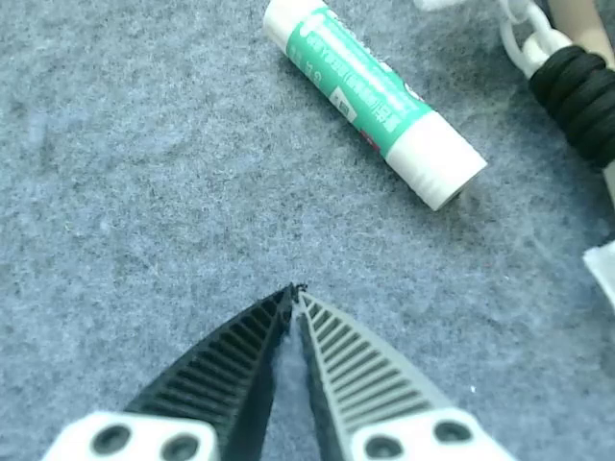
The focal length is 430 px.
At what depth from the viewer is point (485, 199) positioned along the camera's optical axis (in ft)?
0.43

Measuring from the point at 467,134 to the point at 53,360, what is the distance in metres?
0.16

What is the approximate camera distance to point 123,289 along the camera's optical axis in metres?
0.15

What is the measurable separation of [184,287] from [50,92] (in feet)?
0.31

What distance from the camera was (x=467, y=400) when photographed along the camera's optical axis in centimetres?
12.7

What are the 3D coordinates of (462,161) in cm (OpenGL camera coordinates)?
(4.2, 1.9, -11.9)

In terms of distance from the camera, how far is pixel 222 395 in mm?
88

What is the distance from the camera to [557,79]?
0.11 m

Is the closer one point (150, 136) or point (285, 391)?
point (285, 391)

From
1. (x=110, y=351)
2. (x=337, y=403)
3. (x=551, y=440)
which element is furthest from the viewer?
(x=110, y=351)

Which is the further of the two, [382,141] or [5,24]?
[5,24]

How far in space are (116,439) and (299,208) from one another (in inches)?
3.44

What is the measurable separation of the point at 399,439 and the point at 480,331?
0.219 feet

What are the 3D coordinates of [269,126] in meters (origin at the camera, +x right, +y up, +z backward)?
(-0.013, 0.036, -0.150)

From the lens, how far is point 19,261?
0.16m

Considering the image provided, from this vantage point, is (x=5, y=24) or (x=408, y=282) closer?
(x=408, y=282)

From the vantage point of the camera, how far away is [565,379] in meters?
0.12

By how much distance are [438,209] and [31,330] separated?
15.0 centimetres

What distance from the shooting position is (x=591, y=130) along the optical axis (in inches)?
4.28

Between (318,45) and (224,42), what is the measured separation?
45 millimetres

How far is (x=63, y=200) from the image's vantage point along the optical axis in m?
0.16

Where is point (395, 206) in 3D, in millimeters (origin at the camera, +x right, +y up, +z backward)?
(28, 8, -138)

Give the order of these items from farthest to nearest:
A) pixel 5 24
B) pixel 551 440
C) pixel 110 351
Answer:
pixel 5 24
pixel 110 351
pixel 551 440
